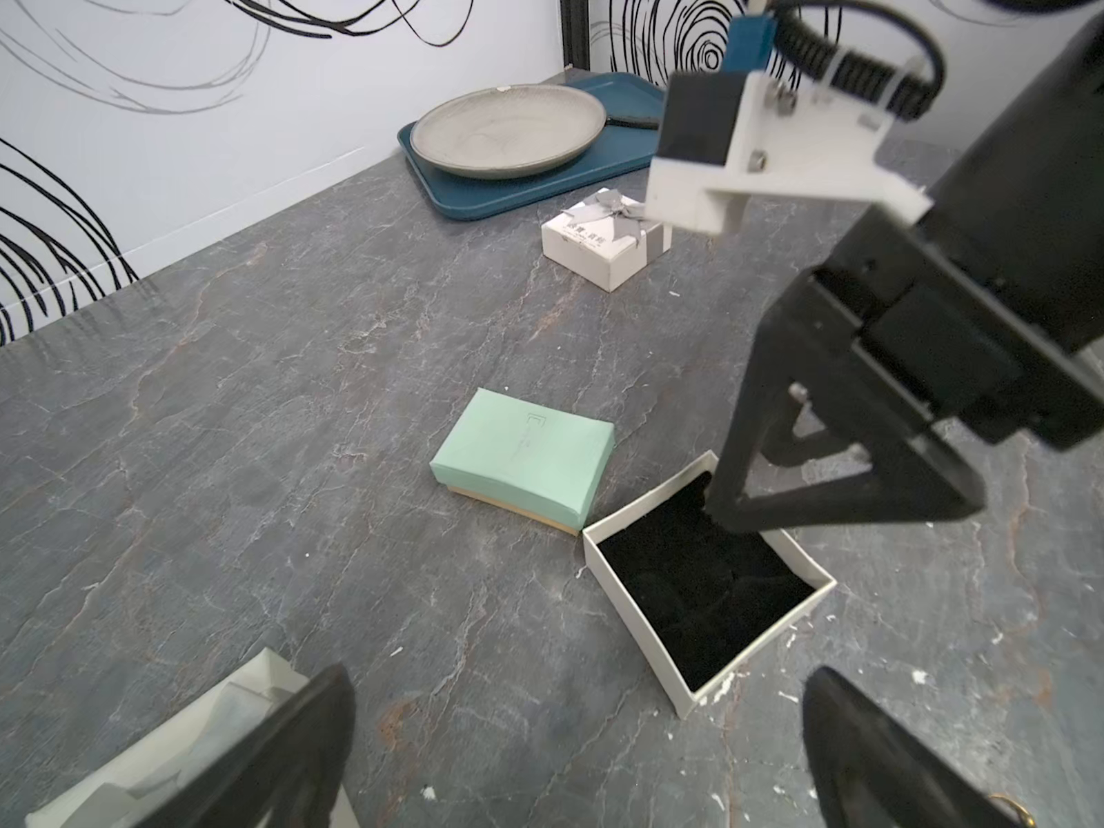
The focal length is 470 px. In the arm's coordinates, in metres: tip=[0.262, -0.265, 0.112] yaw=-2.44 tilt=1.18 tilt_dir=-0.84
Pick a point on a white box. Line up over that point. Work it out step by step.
White box: pixel (601, 251)
Where the gripper would land: (597, 755)
Gap right in the image: about 0.010 m
Gap up in the image: about 0.285 m
Image right, in the arm's axes = (cos(yaw), sin(yaw)) = (cos(-2.44), sin(-2.44)) = (-0.764, -0.645)
Image up, in the arm's axes = (-sin(yaw), cos(yaw)) = (0.645, -0.764)
Move = gap right * image right + gap up * image up = 0.010 * (-0.764, -0.645) + 0.285 * (0.645, -0.764) = (0.176, -0.224) m
Target = tip + move = (0.262, -0.265) + (0.176, -0.224) = (0.438, -0.489) m
Length of the move = sqrt(0.176^2 + (-0.224)^2) = 0.285 m
Lined up already (within 0.02 m)? 0.285 >= 0.02, so no
